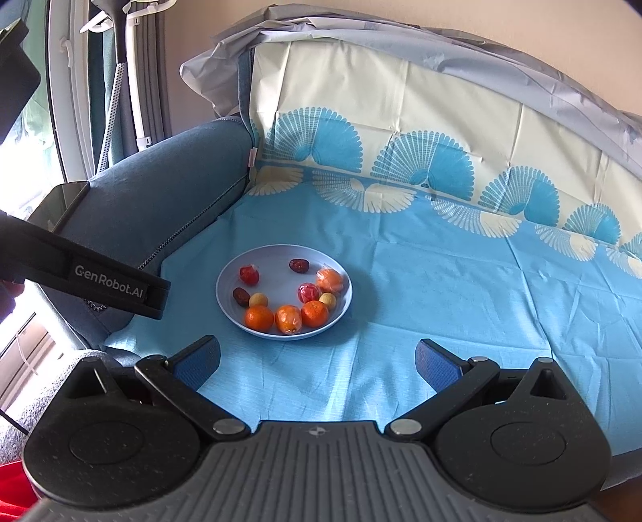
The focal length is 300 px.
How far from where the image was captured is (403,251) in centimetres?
56.0

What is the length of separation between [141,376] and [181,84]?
3.894 ft

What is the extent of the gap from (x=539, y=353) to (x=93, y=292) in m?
0.521

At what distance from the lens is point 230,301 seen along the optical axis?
41.7cm

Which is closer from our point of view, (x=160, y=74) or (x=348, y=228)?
(x=348, y=228)

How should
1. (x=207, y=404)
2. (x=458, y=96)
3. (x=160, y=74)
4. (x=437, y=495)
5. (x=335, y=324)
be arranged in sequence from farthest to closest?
(x=160, y=74), (x=458, y=96), (x=335, y=324), (x=207, y=404), (x=437, y=495)

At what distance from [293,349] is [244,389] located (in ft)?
0.271

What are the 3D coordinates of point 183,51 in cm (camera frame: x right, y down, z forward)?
(-49.5, -79.8, 80.7)

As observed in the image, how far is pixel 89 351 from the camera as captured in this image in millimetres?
277

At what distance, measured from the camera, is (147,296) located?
0.386ft

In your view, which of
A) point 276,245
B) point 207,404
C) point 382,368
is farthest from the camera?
point 276,245

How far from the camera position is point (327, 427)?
58 millimetres

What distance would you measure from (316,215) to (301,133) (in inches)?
9.74

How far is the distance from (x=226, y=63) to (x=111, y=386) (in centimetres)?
87.6

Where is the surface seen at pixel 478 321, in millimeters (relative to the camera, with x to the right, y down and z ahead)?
(252, 82, 421)

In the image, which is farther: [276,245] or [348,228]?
[348,228]

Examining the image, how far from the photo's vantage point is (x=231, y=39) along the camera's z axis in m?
0.604

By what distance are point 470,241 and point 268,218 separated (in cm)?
44.3

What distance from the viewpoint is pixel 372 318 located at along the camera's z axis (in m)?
0.423

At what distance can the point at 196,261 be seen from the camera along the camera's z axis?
492 millimetres

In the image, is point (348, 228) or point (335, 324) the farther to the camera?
point (348, 228)

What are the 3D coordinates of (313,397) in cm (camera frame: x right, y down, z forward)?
(-0.5, 14.5, 31.9)

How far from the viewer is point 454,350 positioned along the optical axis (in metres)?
0.376
